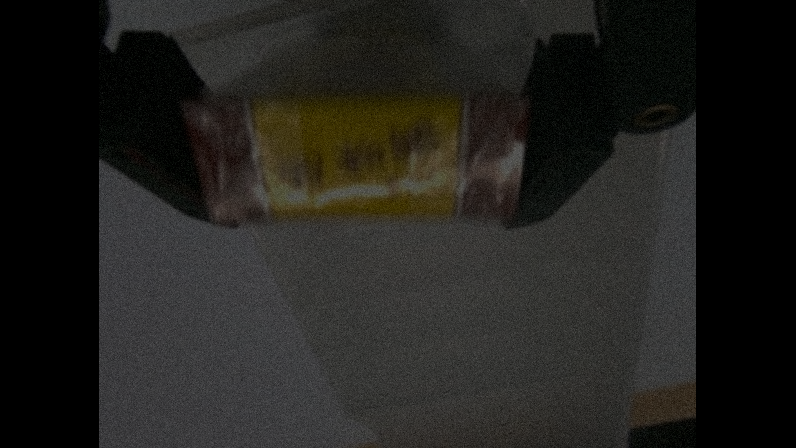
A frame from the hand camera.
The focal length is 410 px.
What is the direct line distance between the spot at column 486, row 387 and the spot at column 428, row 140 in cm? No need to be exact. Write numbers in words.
Eighteen centimetres.
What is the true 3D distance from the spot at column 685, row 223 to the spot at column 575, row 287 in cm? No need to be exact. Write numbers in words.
Ten centimetres.
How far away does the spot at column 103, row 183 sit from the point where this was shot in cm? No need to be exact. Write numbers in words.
Twenty-two centimetres.
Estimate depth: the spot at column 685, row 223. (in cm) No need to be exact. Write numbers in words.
Twenty-three centimetres.
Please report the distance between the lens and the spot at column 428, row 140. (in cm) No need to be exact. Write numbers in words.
Seven centimetres.
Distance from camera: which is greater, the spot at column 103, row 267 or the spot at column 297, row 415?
The spot at column 297, row 415.
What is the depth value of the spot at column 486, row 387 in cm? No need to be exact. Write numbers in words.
Twenty-one centimetres.
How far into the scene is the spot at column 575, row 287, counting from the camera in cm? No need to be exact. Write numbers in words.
Nineteen centimetres.
